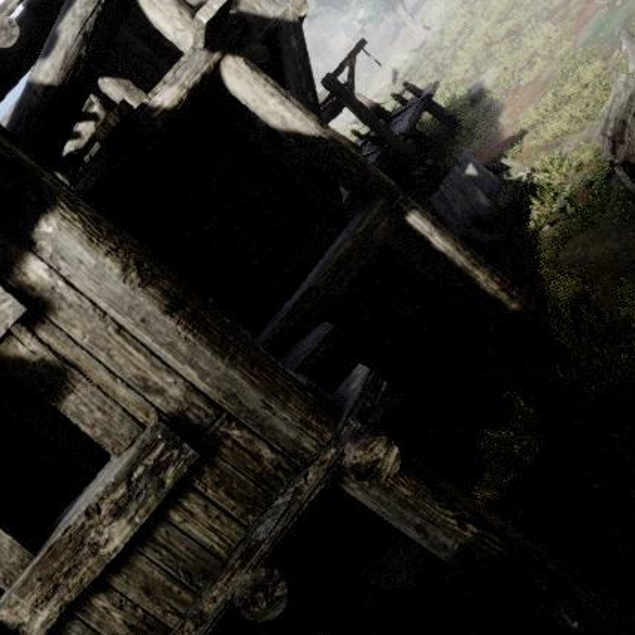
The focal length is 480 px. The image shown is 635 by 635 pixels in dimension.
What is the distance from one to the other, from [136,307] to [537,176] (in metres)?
8.75

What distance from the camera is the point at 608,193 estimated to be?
7.39 metres

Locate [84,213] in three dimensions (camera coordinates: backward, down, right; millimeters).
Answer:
(-2641, -609, -1390)

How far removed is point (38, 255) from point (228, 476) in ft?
5.74

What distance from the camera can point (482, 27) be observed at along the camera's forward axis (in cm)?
2186

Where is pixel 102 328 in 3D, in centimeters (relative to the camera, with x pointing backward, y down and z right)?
(-270, 7, -129)

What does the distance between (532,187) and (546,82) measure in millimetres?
5487

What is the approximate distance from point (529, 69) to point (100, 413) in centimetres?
1614

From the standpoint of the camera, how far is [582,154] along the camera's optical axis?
896 cm

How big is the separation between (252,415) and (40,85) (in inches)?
163

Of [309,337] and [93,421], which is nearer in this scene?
[93,421]

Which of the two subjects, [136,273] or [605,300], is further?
[605,300]

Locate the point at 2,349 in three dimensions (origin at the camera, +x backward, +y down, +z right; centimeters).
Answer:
(-254, 19, -181)

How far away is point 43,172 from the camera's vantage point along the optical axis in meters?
2.63

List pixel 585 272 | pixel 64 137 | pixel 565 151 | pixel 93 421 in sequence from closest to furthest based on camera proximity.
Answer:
pixel 93 421 < pixel 64 137 < pixel 585 272 < pixel 565 151

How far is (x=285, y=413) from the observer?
2.94 metres

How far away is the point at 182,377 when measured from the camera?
284 cm

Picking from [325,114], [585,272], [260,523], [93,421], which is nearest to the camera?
[93,421]

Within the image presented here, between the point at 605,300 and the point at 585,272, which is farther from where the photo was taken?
the point at 585,272

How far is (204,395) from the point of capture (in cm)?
289

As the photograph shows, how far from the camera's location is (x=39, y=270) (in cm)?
260

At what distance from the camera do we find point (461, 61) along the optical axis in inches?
857

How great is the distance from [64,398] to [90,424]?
0.21 meters
